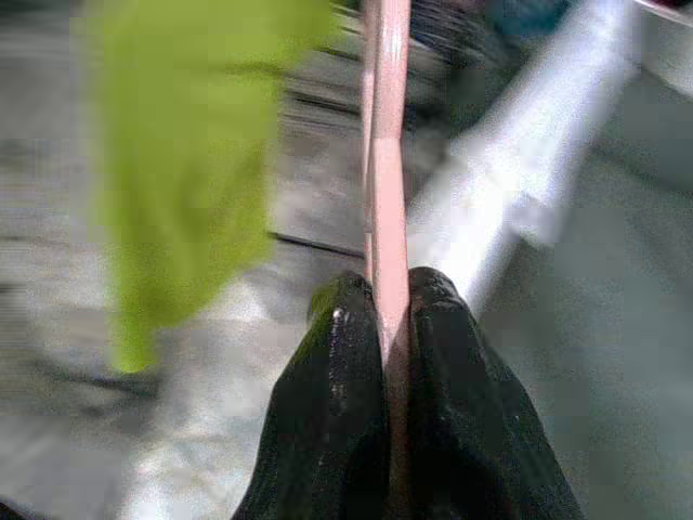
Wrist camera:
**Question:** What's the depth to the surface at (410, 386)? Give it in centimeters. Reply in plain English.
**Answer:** From the lens, the surface at (410, 386) is about 7.0 centimeters away.

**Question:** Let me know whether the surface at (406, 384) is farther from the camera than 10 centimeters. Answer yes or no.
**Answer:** no

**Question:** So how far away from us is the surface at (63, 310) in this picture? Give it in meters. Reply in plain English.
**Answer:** The z-distance from the camera to the surface at (63, 310) is 0.876 meters.

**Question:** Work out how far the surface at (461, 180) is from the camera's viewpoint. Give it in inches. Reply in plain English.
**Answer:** The distance from the camera to the surface at (461, 180) is 19.8 inches.

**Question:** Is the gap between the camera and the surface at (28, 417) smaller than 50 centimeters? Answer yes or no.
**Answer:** no

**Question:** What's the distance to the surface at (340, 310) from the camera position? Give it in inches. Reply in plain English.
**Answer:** The surface at (340, 310) sits 2.8 inches from the camera.

